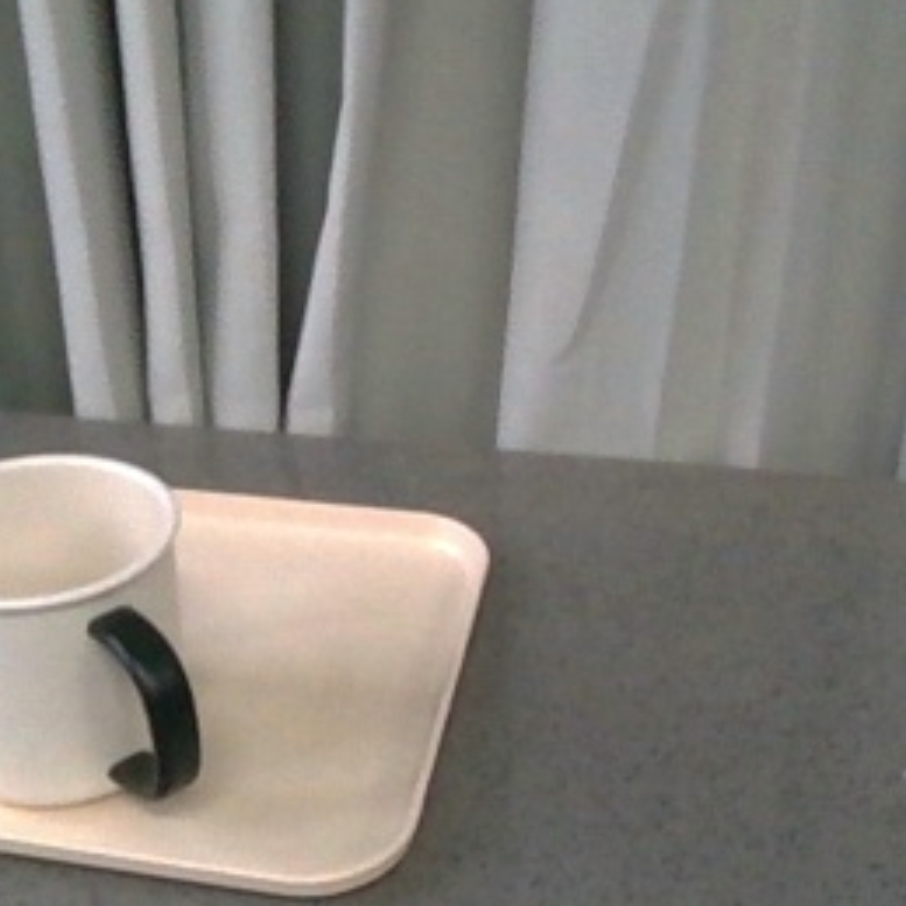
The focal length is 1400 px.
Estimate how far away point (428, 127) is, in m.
0.63
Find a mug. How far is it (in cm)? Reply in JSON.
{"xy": [29, 627], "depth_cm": 42.1}
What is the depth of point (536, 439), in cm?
68.4
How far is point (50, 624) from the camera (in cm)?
42.2
